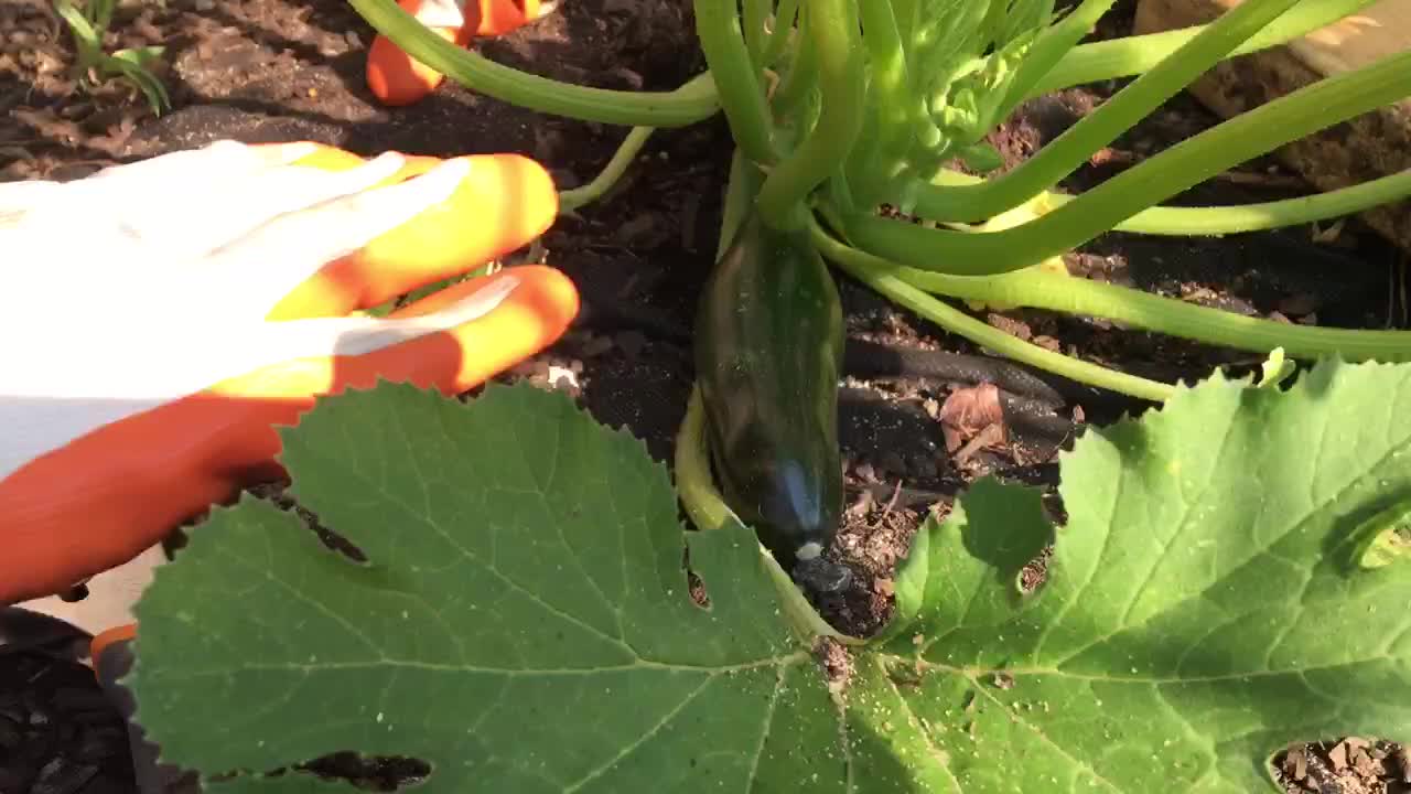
<question>How far is the large green leaf at (476, 617) from where the picture was taken?</question>
<answer>It's 54.6 cm away.</answer>
<question>How far is the thick green stem at (979, 328) from where the picture was taken?</question>
<answer>It's 78.8 cm away.</answer>
<question>How far is the spot at (607, 287) from where the picture was taken?</question>
<answer>It's 81.2 cm away.</answer>
<question>How far is the dark green zucchini fruit at (775, 387) from where the picture was taken?</question>
<answer>It's 71.0 cm away.</answer>
<question>How far is the spot at (781, 315) from where the picture was taken?</question>
<answer>It's 72.7 cm away.</answer>
<question>How far is the spot at (513, 201) from where the picture was taken?</question>
<answer>It's 70.5 cm away.</answer>
